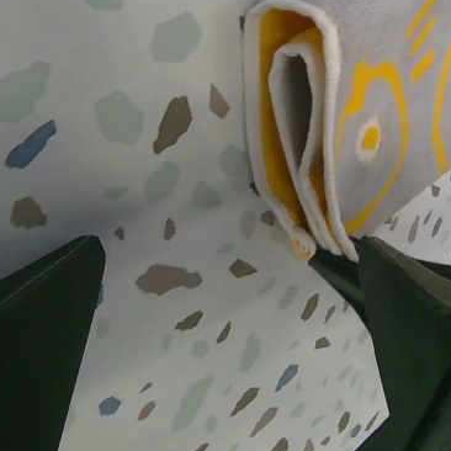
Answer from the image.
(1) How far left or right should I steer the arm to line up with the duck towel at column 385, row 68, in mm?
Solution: 63 millimetres right.
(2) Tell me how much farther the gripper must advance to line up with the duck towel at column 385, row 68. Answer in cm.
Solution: About 8.3 centimetres.
